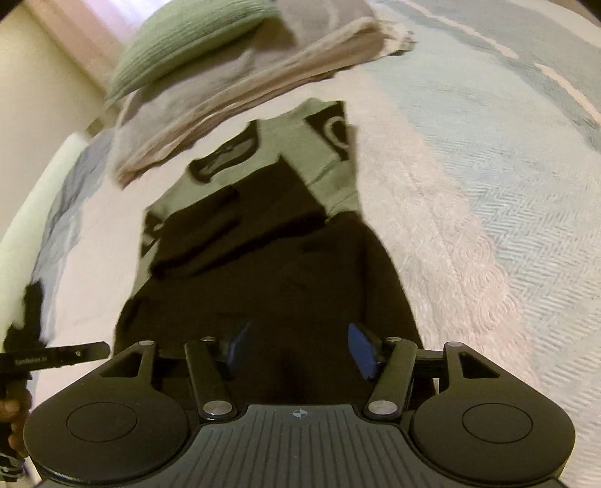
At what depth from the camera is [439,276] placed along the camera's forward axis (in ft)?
0.594

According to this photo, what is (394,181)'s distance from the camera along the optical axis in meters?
0.236

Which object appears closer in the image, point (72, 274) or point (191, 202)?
point (191, 202)

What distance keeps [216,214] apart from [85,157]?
1.187 metres

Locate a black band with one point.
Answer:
(198,233)

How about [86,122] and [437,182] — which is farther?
[86,122]

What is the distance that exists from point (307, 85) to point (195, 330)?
0.411 m

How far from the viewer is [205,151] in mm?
441

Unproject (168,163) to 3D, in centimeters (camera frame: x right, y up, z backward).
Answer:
(-25.4, 19.6, -49.8)

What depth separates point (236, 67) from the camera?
1.401 feet

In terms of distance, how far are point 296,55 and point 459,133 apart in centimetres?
33.5

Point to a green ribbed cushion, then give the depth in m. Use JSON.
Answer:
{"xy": [187, 45], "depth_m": 0.391}

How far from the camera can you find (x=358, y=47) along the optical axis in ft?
1.253

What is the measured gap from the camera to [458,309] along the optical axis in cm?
16.5

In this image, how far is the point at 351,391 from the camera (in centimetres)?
15.3

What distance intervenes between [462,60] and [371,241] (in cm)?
34.6

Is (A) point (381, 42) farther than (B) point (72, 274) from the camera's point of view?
No

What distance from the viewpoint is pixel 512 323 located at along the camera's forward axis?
0.142 meters

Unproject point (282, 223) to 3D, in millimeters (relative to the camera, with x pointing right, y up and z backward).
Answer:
(-12, 33, -243)
